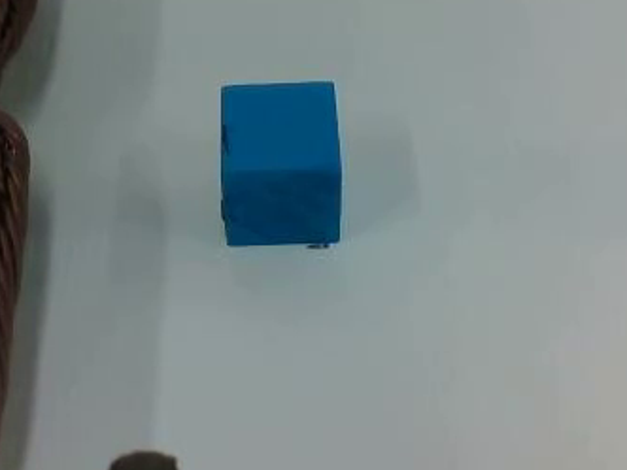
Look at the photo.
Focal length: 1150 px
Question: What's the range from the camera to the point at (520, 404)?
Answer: 0.437m

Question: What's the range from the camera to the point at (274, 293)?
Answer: 0.471m

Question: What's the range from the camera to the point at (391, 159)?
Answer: 0.517m

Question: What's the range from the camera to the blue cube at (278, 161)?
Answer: 0.453m

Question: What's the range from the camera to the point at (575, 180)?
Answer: 0.508m

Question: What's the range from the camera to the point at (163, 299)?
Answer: 0.469m

